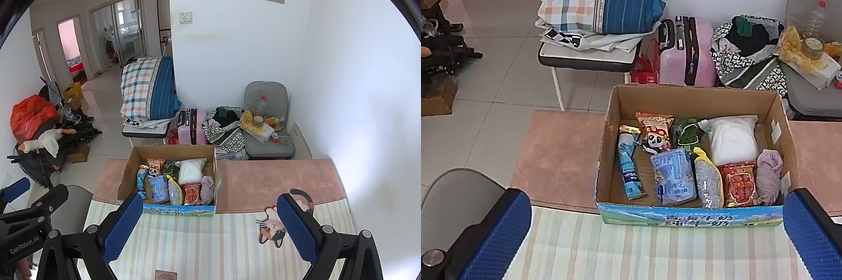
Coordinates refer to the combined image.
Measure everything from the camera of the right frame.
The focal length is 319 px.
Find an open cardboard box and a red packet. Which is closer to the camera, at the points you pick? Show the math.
Open cardboard box: at (615, 109), depth ≈ 62.8 cm
Red packet: at (739, 187), depth ≈ 54.6 cm
Depths: 54.6 < 62.8
Answer: red packet
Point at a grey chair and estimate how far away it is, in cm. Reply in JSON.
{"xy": [819, 103], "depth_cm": 111.3}
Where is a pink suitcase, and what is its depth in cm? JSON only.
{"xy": [690, 52], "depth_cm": 119.4}
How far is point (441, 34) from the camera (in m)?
1.710
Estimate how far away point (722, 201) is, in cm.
53.7
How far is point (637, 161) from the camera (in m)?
0.626
